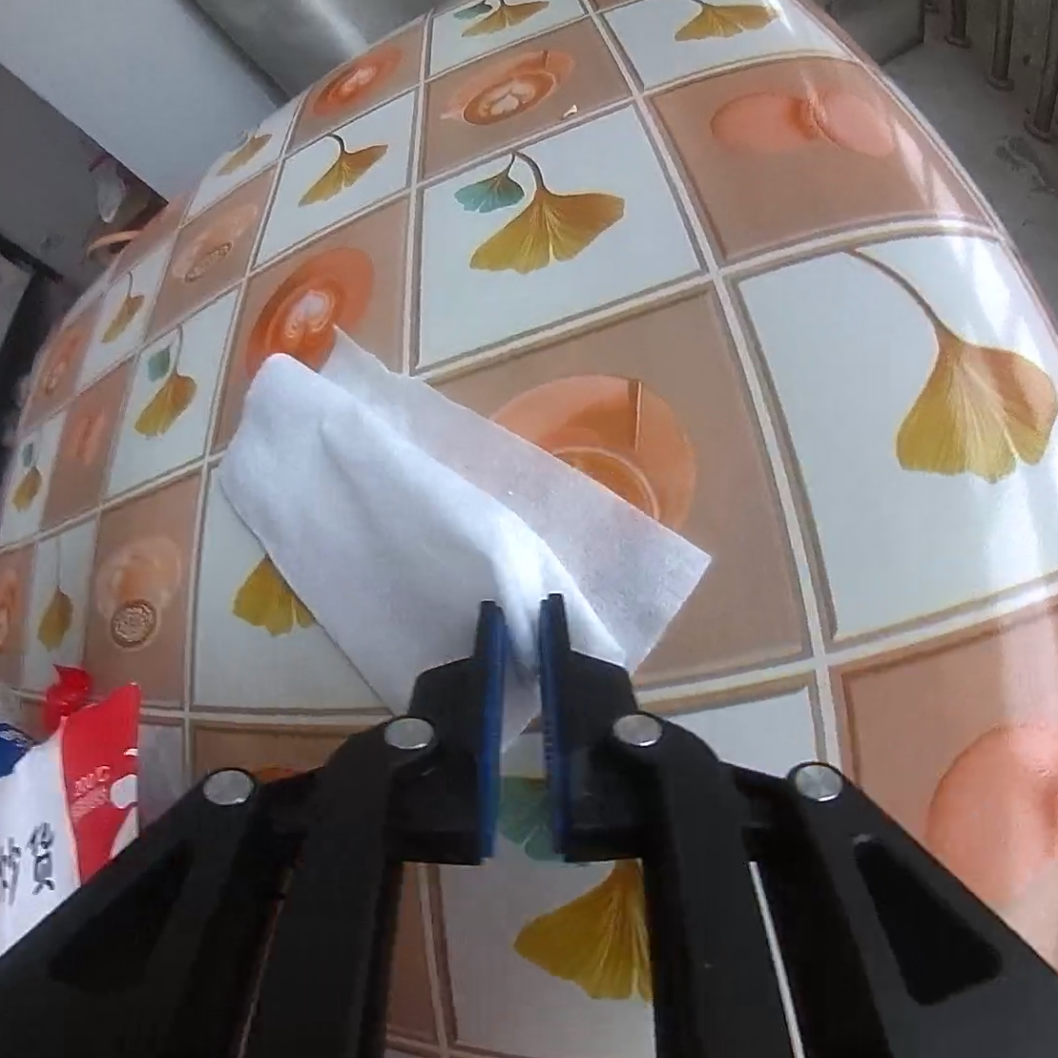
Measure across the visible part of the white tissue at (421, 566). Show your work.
Actual span ≈ 7.4 cm
Endpoints: (359, 669), (506, 430)
Span in pixels = √((506 − 359)² + (669 − 430)²) = 281 px
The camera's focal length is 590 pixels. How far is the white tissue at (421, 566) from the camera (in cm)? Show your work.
Depth = focal length × actual span ÷ span in pixels = 590 × 7.4 ÷ 281 = 15.5 cm
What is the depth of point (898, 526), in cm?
10.0
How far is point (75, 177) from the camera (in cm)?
130.2
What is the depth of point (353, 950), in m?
0.042
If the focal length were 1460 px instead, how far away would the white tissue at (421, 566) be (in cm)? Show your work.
Depth = focal length × actual span ÷ span in pixels = 1460 × 7.4 ÷ 281 = 38.4 cm
